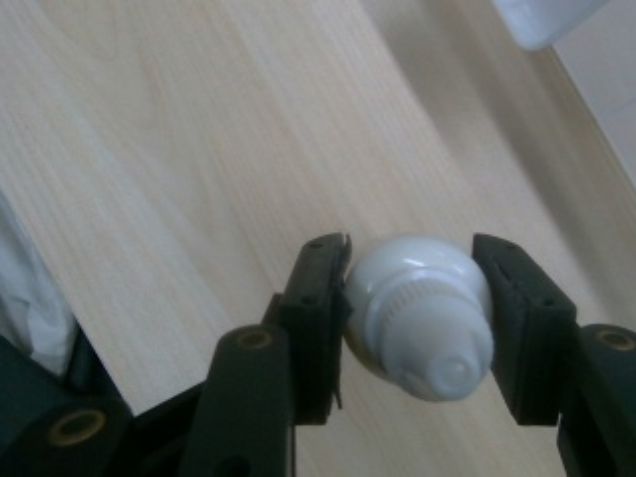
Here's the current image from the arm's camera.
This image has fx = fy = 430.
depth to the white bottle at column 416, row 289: 78 mm
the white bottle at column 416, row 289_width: 27 mm
